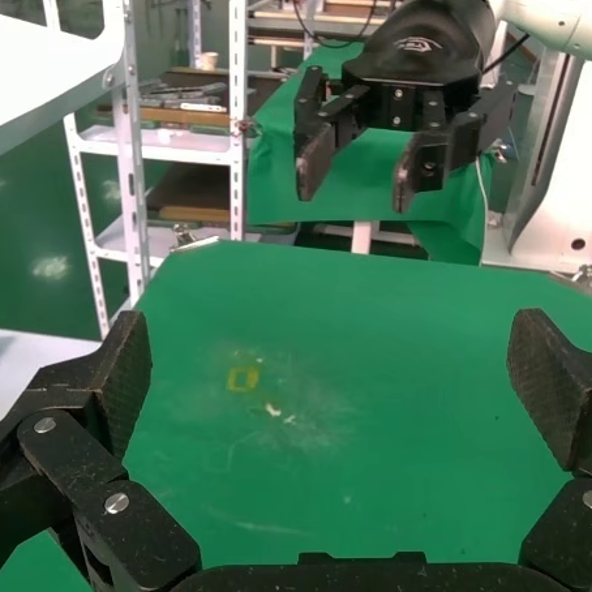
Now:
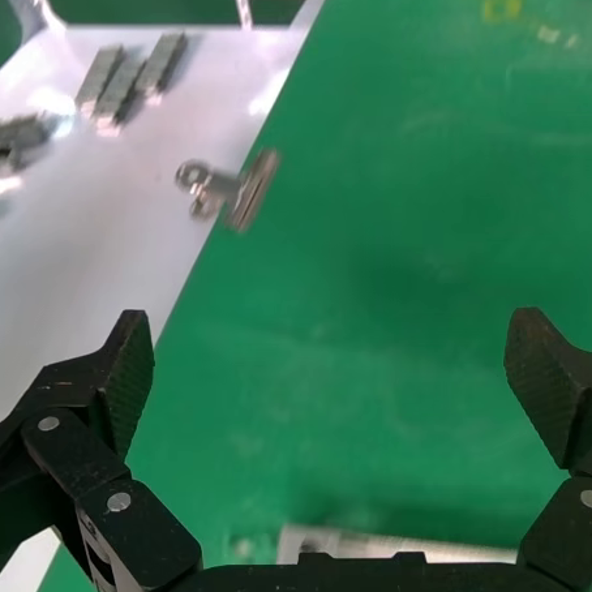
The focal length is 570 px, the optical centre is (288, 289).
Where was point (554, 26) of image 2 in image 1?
[279, 403]
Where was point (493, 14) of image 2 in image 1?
[236, 385]
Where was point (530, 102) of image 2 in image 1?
[243, 481]
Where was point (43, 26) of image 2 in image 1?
out of view
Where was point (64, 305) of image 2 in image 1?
out of view
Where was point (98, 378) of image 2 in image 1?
on the gripper
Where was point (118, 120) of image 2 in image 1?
out of view
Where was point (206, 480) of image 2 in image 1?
out of view
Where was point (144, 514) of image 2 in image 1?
on the gripper
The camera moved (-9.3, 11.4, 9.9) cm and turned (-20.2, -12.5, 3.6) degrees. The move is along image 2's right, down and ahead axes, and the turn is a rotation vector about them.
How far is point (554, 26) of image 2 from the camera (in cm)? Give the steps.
Same point in image 1: (279, 403)
Lens distortion: small
Corrected for the turn = (279, 403) rotated by (20.2, 12.5, -3.6) degrees = (407, 196)
Parallax in y = 196 − 26 = 170 px
Pixels from centre = 196 − 289 = -93 px
Depth = (focal length × move down − pixels from centre × move ahead) / parallax = (570 × 11.4 − (-93) × 9.9) / 170 = (6498 − (-920.7)) / 170 = 7418.7 / 170 = 43.6 cm
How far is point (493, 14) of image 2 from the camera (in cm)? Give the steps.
Same point in image 1: (236, 385)
Lens distortion: small
Corrected for the turn = (236, 385) rotated by (20.2, 12.5, -3.6) degrees = (362, 180)
Parallax in y = 180 − 14 = 166 px
Pixels from centre = 180 − 289 = -109 px
Depth = (focal length × move down − pixels from centre × move ahead) / parallax = (570 × 11.4 − (-109) × 9.9) / 166 = (6498 − (-1079.1)) / 166 = 7577.1 / 166 = 45.6 cm
